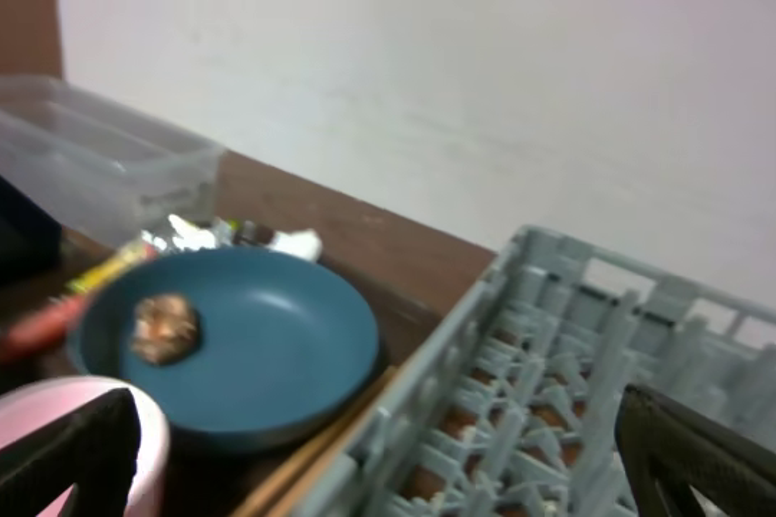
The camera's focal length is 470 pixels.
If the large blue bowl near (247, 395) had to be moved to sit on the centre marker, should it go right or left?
Right.
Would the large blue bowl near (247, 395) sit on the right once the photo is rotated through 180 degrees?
Yes.
